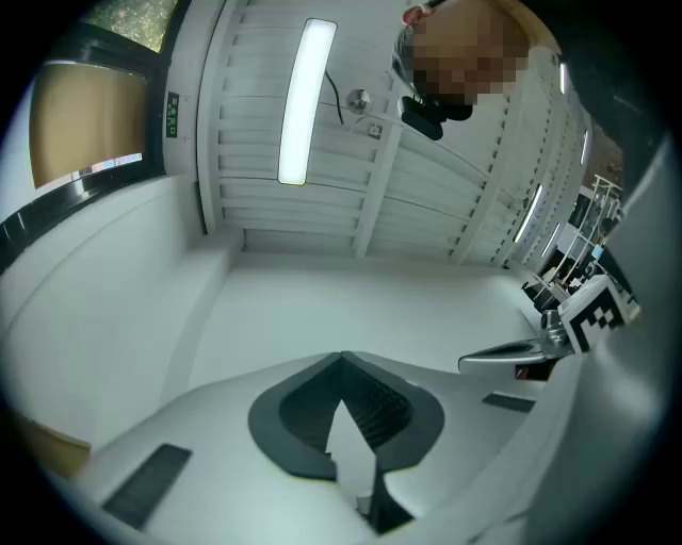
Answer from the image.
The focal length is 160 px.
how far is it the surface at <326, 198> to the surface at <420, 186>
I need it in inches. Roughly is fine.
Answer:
Somewhere around 51 in.
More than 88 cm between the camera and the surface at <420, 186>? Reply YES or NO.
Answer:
YES
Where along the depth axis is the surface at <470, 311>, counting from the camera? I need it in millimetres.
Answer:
1713 mm, roughly.
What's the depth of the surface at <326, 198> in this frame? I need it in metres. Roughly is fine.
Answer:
The camera is 1.83 m from the surface at <326, 198>.
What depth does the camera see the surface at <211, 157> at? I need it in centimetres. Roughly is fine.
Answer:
Estimated at 113 cm.
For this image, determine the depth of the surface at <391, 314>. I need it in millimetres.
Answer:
Roughly 1471 mm.
